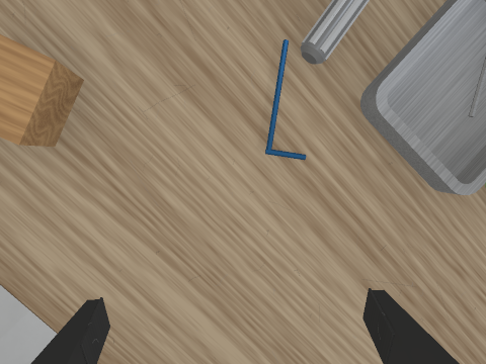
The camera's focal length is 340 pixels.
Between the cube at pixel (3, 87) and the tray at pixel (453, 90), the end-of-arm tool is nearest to the cube.
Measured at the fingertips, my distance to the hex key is 14cm.
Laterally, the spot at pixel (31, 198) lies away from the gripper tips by 12cm left.
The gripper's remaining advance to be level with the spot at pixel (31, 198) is 9cm.
